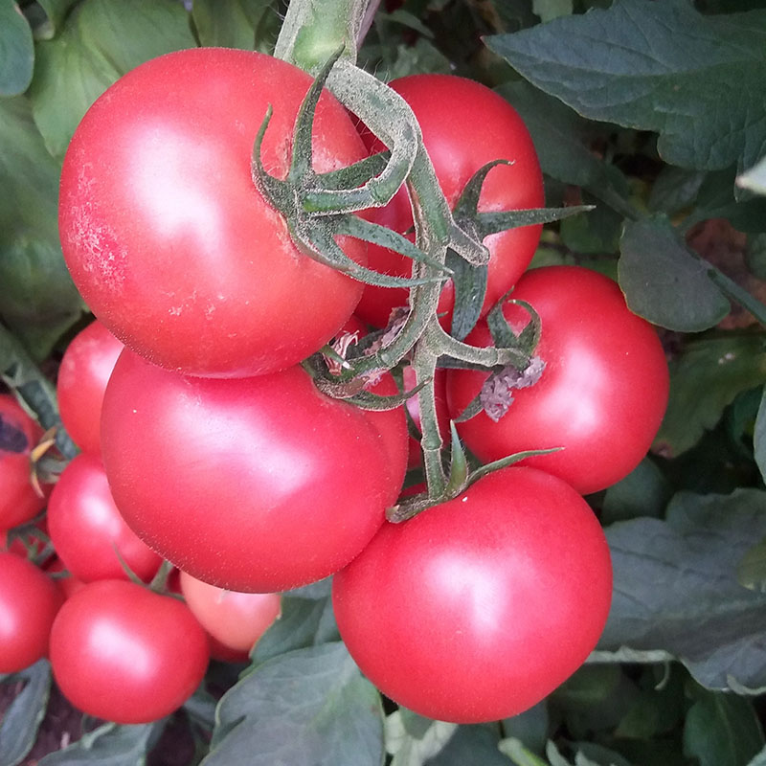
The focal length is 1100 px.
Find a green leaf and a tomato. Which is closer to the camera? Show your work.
Green leaf: pixel (667, 279), depth ≈ 35.5 cm
Tomato: pixel (203, 214), depth ≈ 24.9 cm
Comparison: 24.9 < 35.5
Closer to the camera: tomato
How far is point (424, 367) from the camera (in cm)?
29.8
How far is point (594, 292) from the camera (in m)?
0.354
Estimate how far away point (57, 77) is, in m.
0.411
